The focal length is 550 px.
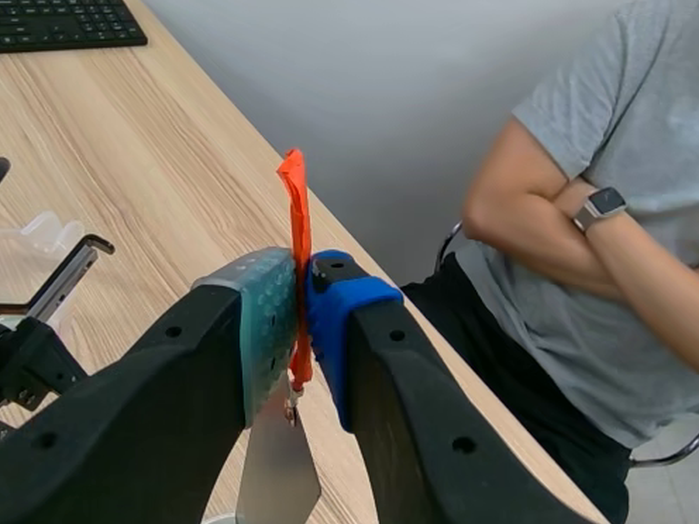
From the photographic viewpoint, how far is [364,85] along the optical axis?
934mm

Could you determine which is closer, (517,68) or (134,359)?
(134,359)

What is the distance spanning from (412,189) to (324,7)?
38.3cm

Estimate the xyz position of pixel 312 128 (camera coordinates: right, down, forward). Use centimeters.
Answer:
(-6.8, -24.1, 100.0)

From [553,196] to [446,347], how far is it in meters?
0.295

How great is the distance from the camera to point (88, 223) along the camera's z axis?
54.2 centimetres

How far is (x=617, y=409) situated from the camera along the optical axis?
2.473ft

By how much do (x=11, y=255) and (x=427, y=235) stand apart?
82.7 centimetres

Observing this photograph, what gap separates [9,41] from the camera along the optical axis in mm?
663

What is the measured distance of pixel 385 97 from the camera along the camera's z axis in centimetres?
94.9

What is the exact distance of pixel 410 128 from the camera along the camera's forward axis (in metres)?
0.988

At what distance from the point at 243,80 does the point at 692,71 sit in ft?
2.182

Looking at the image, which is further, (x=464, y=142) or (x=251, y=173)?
(x=464, y=142)

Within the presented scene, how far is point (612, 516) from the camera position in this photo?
0.754 m

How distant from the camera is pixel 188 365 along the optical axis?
0.084 meters

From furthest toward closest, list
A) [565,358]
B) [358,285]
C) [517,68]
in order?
[517,68] > [565,358] > [358,285]

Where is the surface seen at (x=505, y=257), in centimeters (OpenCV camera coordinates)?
(23.1, -0.7, 81.8)

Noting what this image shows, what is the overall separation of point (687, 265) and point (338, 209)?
2.111 ft

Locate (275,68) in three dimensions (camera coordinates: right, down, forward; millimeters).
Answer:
(-124, -325, 922)

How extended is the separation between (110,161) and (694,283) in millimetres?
678

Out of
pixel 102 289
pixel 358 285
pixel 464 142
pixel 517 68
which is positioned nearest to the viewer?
pixel 358 285

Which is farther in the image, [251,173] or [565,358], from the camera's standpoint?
[565,358]

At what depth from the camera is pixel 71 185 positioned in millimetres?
566
